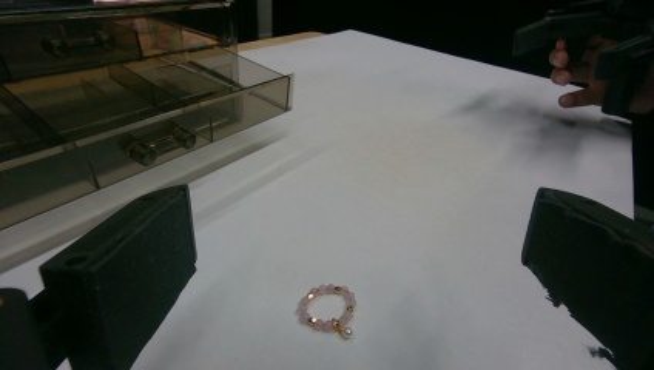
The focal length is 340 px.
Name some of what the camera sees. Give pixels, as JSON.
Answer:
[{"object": "drawer", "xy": [165, 108]}, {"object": "bracelet", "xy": [327, 307]}]

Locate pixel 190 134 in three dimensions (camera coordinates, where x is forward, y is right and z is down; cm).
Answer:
(19.5, -8.0, -2.9)

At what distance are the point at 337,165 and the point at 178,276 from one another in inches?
8.03

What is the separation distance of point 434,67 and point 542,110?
174 millimetres

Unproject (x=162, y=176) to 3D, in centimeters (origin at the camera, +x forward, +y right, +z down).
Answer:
(24.0, -11.8, -0.6)

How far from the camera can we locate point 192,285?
0.172m

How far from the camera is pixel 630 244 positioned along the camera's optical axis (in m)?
0.060

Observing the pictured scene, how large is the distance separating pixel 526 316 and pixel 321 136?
0.687ft

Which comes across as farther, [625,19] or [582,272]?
[625,19]

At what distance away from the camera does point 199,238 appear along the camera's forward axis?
0.198 meters

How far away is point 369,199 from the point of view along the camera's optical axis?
0.243 metres

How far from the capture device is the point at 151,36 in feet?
0.742

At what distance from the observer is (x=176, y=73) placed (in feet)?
0.826

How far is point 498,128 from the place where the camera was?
363 millimetres

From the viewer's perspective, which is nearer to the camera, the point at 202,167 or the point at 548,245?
the point at 548,245

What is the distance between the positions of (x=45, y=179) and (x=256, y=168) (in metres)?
0.133

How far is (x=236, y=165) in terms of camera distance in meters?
0.260

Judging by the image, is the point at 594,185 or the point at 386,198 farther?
the point at 594,185
